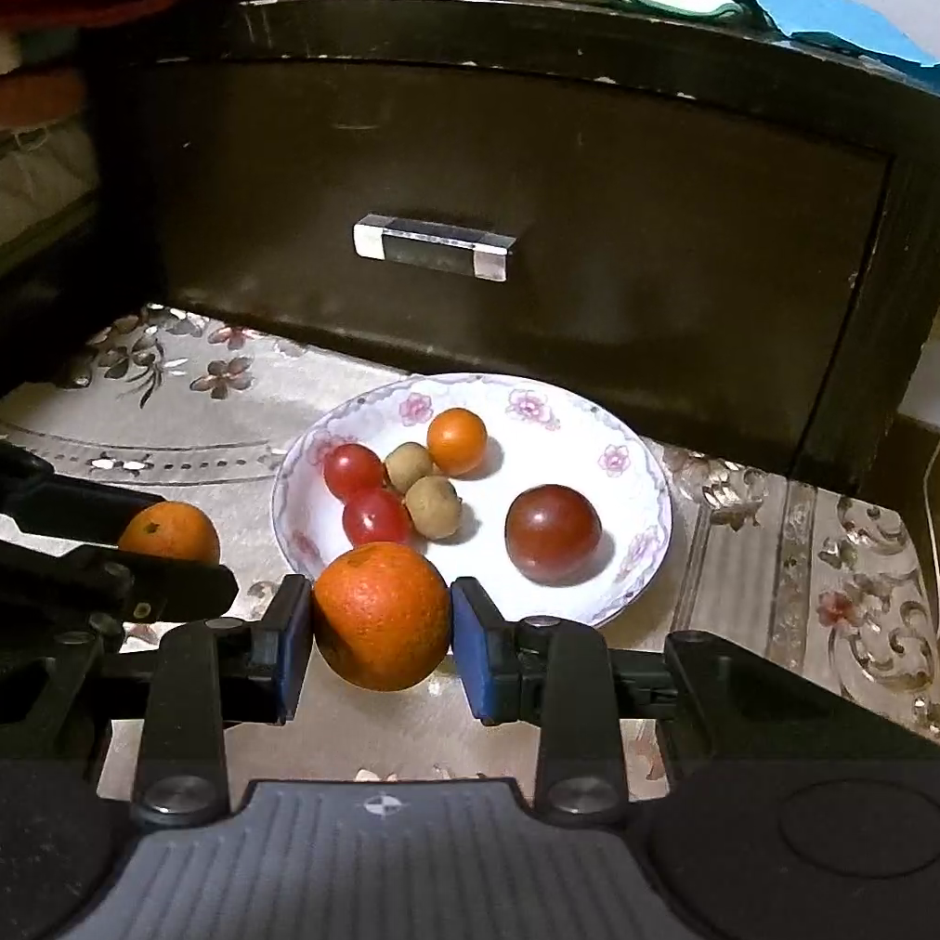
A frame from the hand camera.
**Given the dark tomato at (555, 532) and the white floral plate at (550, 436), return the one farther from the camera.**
the white floral plate

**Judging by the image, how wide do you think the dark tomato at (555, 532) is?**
4.0 cm

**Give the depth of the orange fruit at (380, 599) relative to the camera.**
12.6 cm

